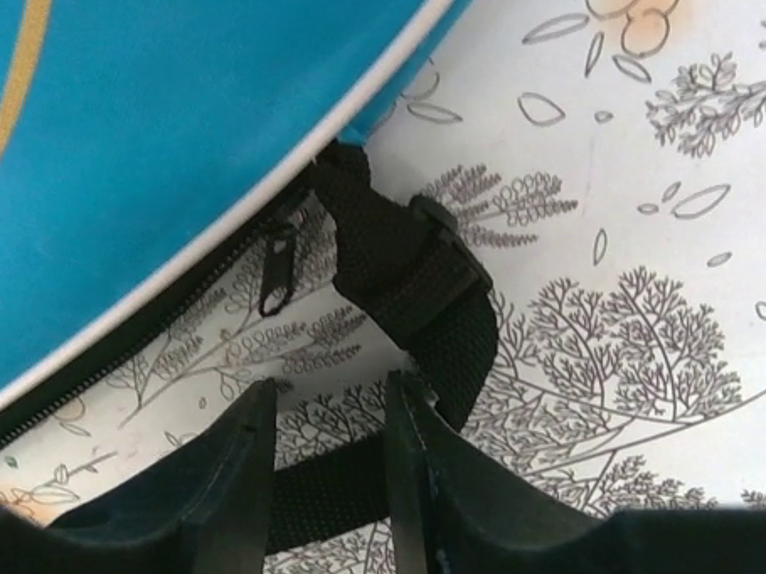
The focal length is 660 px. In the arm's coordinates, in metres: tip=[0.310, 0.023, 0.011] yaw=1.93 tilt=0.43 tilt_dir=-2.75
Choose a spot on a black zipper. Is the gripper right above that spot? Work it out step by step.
Black zipper: at (276, 221)
Going straight down, the gripper lands at: (329, 388)
Offset right in the image: about -0.011 m
Offset up in the image: about 0.040 m
Image right, in the arm's axes = (cos(yaw), sin(yaw)) = (cos(1.93), sin(1.93)) = (-0.352, 0.936)
Image up, in the arm's axes = (-sin(yaw), cos(yaw)) = (-0.936, -0.352)
Move = offset right * image right + offset up * image up = -0.011 * (-0.352, 0.936) + 0.040 * (-0.936, -0.352) = (-0.034, -0.024) m
Goal = tip + move = (0.310, 0.023) + (-0.034, -0.024) = (0.276, -0.001) m
Length of the move = sqrt((-0.034)^2 + (-0.024)^2) = 0.042 m
Lined up (within 0.02 m)? 0.042 >= 0.02, so no
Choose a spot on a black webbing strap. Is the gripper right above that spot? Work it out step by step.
Black webbing strap: at (404, 266)
Going straight down, the gripper lands at: (329, 388)
Offset right in the image: about 0.015 m
Offset up in the image: about 0.032 m
Image right, in the arm's axes = (cos(yaw), sin(yaw)) = (cos(1.93), sin(1.93)) = (-0.352, 0.936)
Image up, in the arm's axes = (-sin(yaw), cos(yaw)) = (-0.936, -0.352)
Move = offset right * image right + offset up * image up = 0.015 * (-0.352, 0.936) + 0.032 * (-0.936, -0.352) = (-0.035, 0.003) m
Goal = tip + move = (0.310, 0.023) + (-0.035, 0.003) = (0.275, 0.026) m
Length of the move = sqrt((-0.035)^2 + 0.003^2) = 0.035 m
Lined up (within 0.02 m)? 0.035 >= 0.02, so no
